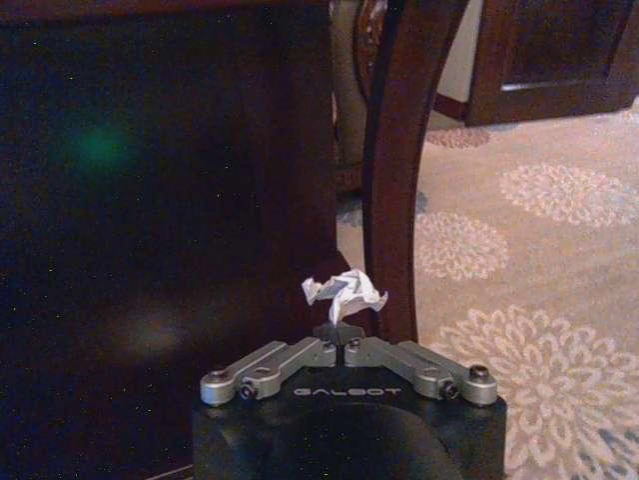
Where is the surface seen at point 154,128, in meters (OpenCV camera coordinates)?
(-0.275, -0.195, 0.666)

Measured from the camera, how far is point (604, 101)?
1.91m

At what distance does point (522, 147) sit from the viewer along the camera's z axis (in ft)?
5.44

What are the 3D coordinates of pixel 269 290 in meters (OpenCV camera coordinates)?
(-0.105, 0.111, 0.900)

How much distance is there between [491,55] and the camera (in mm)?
1733

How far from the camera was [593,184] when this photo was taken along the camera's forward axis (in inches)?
53.84

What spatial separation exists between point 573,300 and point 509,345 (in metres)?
0.24

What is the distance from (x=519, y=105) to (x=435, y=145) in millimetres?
507

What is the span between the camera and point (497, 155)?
1.61 metres

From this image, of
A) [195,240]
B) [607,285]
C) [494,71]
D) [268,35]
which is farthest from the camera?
[494,71]

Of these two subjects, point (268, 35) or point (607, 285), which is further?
point (607, 285)

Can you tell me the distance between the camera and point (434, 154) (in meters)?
1.65

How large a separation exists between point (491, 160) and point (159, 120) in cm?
134.3

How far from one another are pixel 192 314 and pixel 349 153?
0.69 meters

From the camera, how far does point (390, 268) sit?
0.57 metres

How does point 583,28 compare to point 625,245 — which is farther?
point 583,28

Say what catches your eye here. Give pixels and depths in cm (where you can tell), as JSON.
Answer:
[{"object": "crumpled silvery wrapper", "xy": [343, 292]}, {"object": "table leg", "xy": [398, 150], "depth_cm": 47.4}]

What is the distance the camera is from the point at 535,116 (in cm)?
188.7
